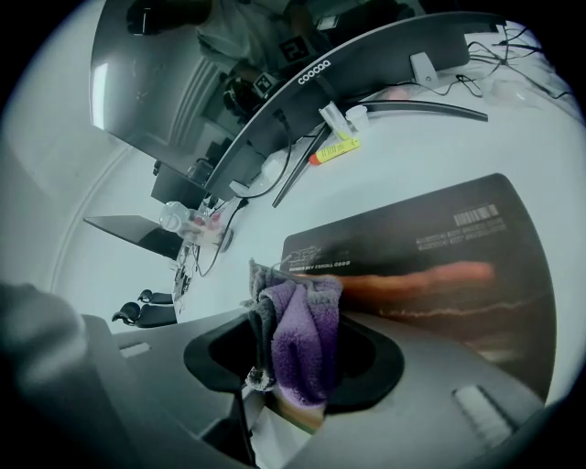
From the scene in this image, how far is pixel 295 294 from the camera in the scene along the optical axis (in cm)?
9.2

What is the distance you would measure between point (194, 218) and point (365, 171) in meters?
0.343

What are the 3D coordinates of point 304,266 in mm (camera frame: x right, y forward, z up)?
(12, 143, -30)

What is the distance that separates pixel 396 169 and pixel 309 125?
222 mm

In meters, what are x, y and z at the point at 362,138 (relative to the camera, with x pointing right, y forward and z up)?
(0.100, 0.162, 0.142)

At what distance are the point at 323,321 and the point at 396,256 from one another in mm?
69

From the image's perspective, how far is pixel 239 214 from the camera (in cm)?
38.4

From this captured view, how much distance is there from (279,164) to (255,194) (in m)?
0.129

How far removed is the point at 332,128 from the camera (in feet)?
0.569

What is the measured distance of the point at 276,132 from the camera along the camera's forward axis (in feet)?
0.738

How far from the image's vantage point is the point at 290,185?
235 millimetres

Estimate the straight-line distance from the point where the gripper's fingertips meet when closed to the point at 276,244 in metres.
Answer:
0.102

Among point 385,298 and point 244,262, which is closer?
point 385,298

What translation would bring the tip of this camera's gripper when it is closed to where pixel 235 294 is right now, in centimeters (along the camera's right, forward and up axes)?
(-9.3, 11.8, -4.8)

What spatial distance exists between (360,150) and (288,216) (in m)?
0.137

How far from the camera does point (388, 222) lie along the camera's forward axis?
0.327 feet

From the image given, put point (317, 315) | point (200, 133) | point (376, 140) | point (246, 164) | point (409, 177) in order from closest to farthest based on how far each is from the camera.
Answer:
point (317, 315)
point (409, 177)
point (376, 140)
point (200, 133)
point (246, 164)

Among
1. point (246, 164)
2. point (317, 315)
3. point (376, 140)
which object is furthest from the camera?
point (246, 164)

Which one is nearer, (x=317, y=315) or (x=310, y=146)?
(x=317, y=315)

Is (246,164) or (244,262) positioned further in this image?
(246,164)

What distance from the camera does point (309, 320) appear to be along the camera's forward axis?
7.2cm

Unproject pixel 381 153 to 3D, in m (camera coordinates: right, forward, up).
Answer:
(0.103, 0.131, 0.098)

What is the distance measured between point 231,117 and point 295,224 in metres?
0.187

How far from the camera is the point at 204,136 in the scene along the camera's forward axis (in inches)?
7.01

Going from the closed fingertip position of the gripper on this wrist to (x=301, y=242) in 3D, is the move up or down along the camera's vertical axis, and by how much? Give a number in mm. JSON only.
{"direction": "up", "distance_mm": 47}

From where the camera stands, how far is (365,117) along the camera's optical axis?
0.151 meters

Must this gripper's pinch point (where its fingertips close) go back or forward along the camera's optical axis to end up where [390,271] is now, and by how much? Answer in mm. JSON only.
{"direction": "back", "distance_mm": 22}
